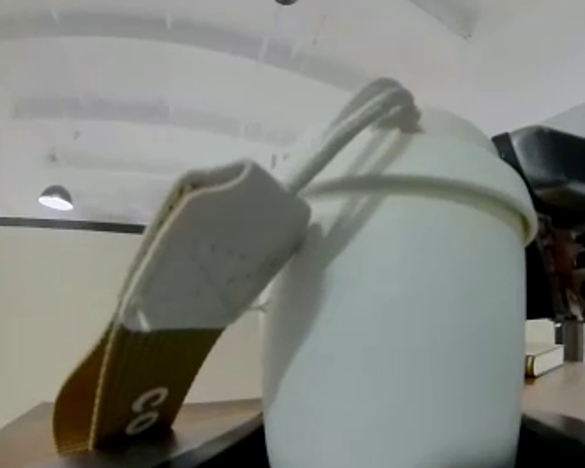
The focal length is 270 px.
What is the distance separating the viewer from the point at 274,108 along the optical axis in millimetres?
3783

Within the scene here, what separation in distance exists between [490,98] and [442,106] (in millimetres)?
604

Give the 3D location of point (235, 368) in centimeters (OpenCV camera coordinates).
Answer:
(-10.3, 21.2, 42.3)

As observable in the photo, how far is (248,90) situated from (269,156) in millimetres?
1288

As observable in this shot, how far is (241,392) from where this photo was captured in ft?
1.36

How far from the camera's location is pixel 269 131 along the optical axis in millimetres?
4178

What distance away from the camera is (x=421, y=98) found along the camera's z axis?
2.85m

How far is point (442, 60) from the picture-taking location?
2.53m

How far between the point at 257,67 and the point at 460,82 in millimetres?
2299

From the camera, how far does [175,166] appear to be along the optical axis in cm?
486.5

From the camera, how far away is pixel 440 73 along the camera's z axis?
8.341ft

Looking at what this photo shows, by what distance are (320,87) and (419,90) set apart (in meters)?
1.23

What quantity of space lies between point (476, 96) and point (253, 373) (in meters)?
2.91

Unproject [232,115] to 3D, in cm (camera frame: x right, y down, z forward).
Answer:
(-89.8, -165.6, 394.5)

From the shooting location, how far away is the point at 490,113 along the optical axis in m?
1.94

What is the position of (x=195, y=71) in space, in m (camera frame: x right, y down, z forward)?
(-1.278, -1.965, 3.290)

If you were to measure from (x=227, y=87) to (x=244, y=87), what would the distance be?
0.23m

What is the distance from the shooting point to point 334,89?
11.084 feet
